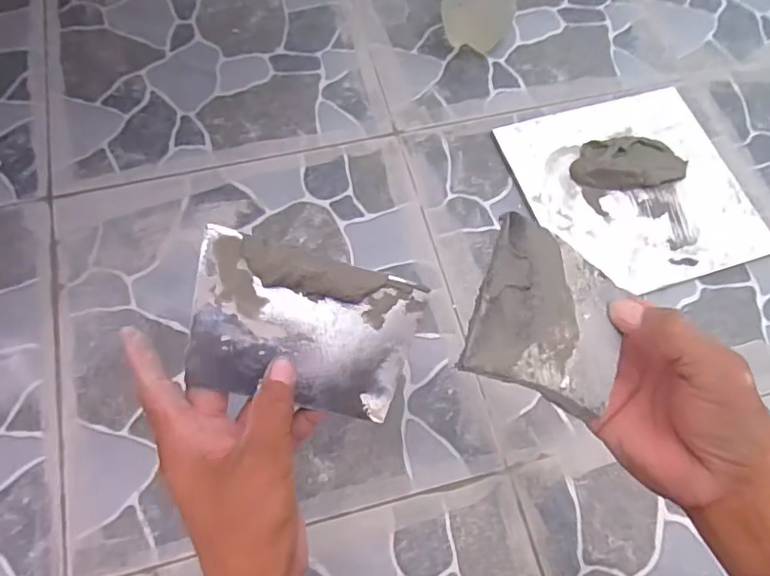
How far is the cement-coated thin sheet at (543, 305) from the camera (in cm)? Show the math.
Opposite edges: (531, 219), (483, 376)
Physical size ≈ 8.2 cm
Apparent size = √((531 − 483)² + (376 − 219)²) = 164 px
Focal length ≈ 540 px
Depth = focal length × physical size / apparent size = 540 × 8.2 / 164 = 27.0 cm
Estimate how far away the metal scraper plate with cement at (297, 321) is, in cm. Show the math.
Opposite edges: (192, 301), (405, 363)
Physical size ≈ 13.0 cm
Apparent size = √((405 − 192)² + (363 − 301)²) = 222 px
Depth = focal length × physical size / apparent size = 540 × 13.0 / 222 = 31.6 cm
